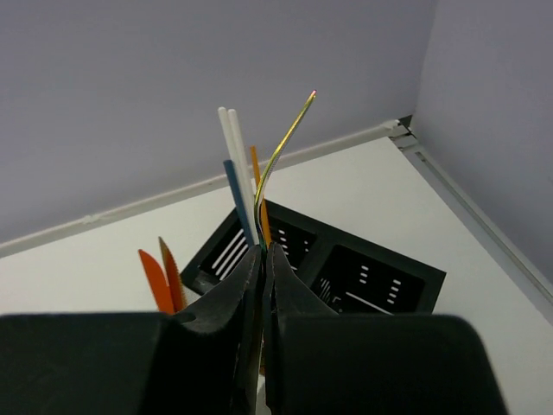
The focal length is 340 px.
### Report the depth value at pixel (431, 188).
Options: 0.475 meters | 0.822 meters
0.475 meters

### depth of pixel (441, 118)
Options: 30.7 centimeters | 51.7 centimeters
51.7 centimeters

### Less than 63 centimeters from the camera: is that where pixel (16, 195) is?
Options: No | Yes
Yes

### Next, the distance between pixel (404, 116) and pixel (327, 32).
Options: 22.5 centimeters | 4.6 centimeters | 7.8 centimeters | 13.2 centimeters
22.5 centimeters

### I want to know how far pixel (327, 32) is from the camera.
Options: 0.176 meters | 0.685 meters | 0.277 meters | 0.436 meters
0.436 meters

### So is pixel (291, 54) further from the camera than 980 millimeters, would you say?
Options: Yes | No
No

